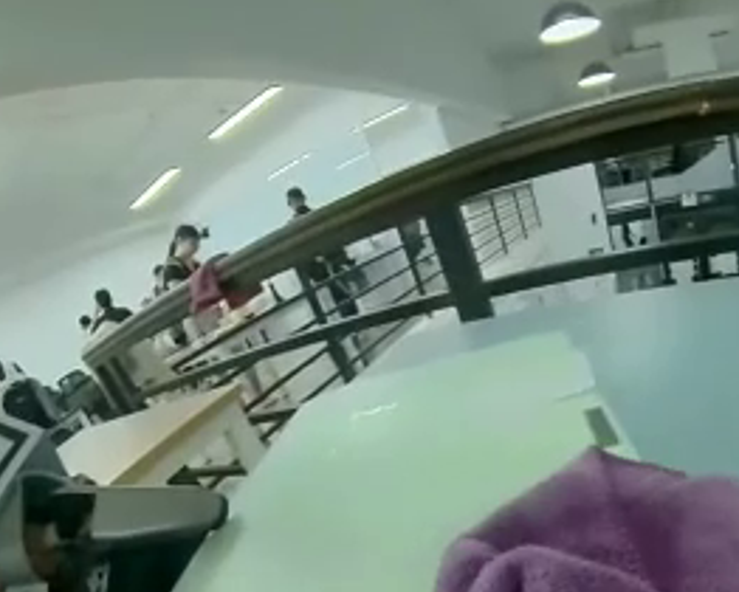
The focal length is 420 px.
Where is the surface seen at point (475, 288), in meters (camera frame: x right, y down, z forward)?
(0.184, -0.017, 0.754)

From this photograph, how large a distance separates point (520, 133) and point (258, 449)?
87.8 cm

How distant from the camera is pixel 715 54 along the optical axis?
3.796m

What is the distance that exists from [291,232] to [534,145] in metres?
0.504

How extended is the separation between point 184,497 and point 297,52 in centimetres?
318.5

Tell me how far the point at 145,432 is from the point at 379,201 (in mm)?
749

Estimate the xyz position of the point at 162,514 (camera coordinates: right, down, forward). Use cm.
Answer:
(-12.8, 11.7, 22.9)

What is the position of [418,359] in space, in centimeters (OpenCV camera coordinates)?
(6.5, 8.5, 58.1)

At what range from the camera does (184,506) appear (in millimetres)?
240

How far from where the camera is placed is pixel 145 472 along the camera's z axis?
2.586 feet

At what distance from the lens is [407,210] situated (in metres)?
0.776

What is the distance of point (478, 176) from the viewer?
27.21 inches

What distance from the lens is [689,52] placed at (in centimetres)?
392.0

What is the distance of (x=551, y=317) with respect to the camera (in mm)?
553

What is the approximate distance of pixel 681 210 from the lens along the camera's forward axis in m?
5.286

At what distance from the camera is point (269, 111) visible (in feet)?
17.020

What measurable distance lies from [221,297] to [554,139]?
0.797m
